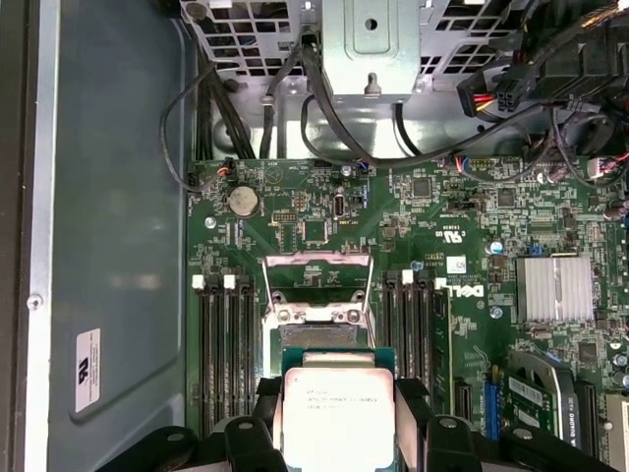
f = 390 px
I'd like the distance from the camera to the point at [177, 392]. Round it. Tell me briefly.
Close to 25 centimetres.
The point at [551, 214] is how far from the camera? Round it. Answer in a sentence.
I'd say 27 centimetres.
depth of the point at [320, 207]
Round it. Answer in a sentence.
The point at [320, 207] sits about 27 centimetres away.
